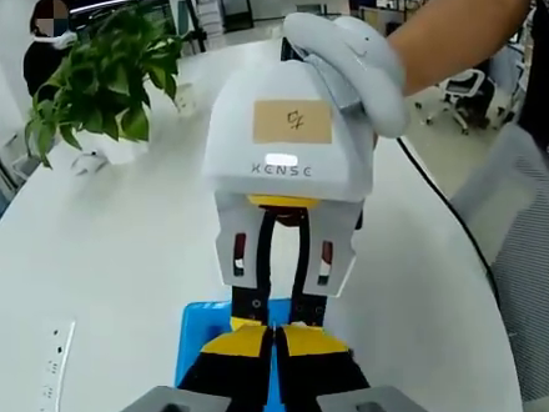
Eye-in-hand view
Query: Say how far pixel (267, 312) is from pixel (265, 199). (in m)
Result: 0.10
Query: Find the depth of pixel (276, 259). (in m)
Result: 0.33
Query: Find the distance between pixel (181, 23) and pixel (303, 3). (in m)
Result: 4.45
